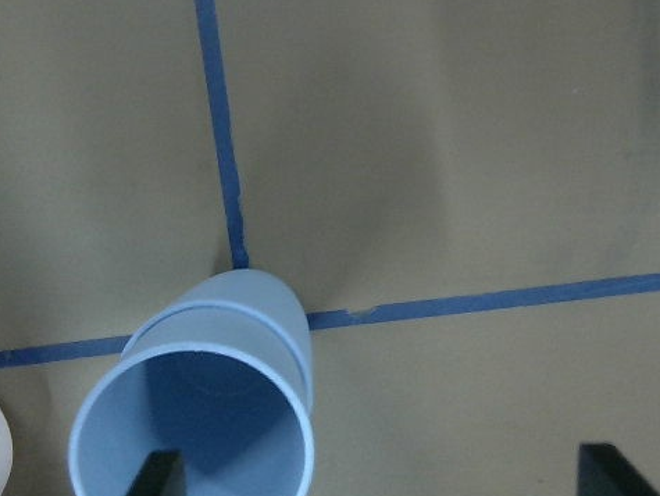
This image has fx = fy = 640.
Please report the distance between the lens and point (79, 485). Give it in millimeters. 233 millimeters
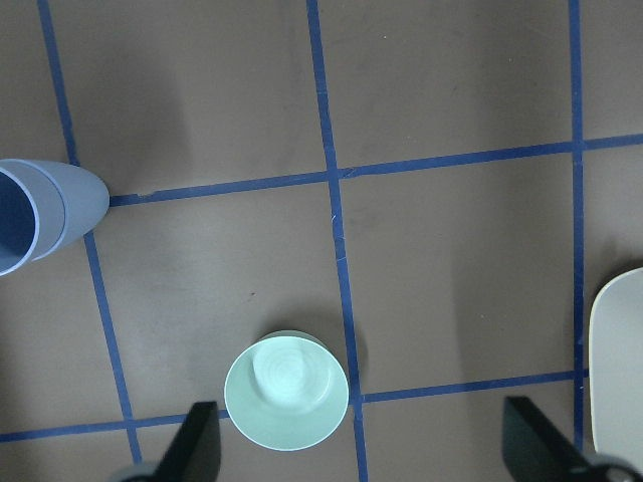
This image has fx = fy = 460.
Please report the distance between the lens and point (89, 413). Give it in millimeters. 499 millimeters
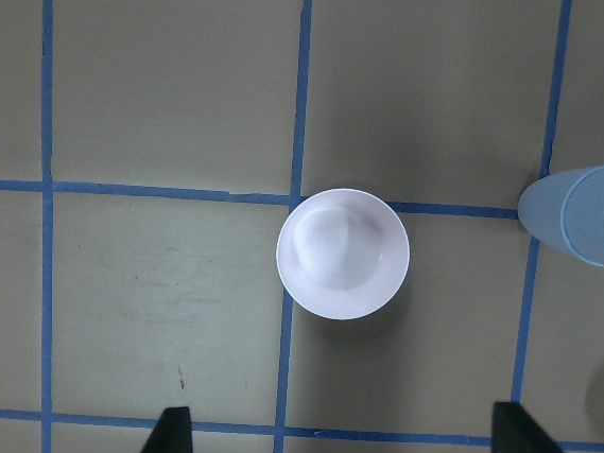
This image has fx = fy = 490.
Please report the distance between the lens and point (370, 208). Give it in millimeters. 458 millimeters
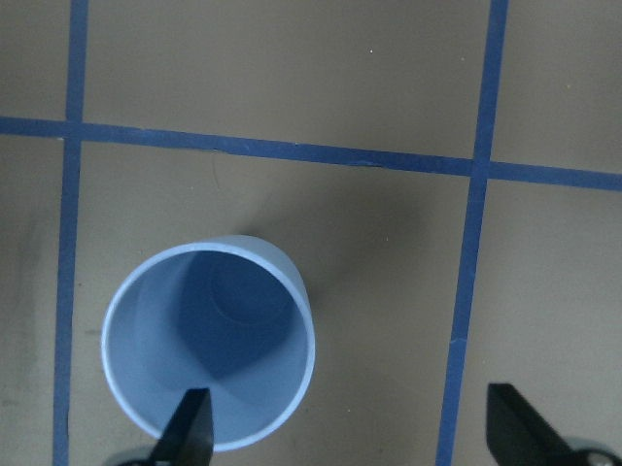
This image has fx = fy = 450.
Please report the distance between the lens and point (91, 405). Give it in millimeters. 261 millimeters
